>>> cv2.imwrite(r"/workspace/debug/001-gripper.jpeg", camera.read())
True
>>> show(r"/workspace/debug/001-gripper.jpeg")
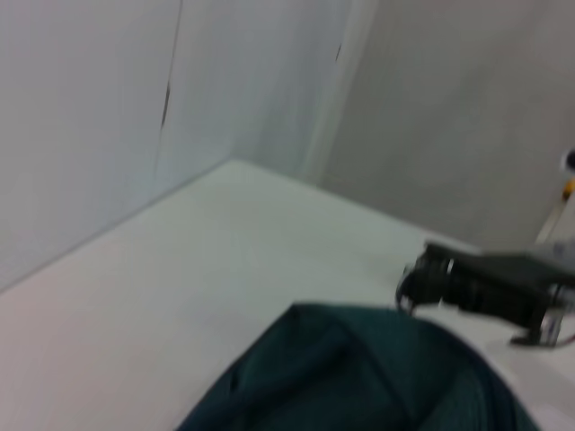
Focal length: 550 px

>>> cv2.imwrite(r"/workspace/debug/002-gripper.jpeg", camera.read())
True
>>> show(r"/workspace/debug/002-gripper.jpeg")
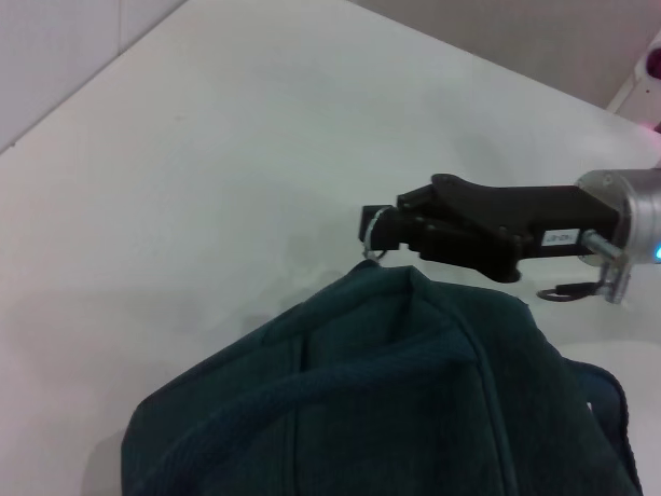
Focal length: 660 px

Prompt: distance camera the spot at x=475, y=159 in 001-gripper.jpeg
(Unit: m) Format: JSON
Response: {"value_m": 1.389}

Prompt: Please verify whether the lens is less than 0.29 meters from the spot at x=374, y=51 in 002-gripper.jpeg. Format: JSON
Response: {"value": false}

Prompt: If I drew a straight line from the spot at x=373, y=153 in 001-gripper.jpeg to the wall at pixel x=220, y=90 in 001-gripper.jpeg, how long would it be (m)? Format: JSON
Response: {"value_m": 0.840}

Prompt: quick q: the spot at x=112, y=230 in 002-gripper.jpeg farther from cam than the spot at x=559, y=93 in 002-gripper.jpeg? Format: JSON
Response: {"value": false}

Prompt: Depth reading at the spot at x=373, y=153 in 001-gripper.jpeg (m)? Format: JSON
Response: {"value_m": 1.453}

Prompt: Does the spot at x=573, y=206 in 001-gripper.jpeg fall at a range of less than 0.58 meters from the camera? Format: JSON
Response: {"value": false}

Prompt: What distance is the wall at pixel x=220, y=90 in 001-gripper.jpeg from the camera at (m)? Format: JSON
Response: {"value_m": 0.675}

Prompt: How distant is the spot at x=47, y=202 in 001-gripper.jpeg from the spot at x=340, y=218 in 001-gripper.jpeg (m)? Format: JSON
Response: {"value_m": 0.421}

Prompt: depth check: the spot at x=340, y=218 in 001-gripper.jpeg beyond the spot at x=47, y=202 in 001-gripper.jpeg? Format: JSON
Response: {"value": true}

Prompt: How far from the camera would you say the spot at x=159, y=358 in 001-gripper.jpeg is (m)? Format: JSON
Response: {"value_m": 0.441}

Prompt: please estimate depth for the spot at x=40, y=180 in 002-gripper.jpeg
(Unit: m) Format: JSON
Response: {"value_m": 0.436}

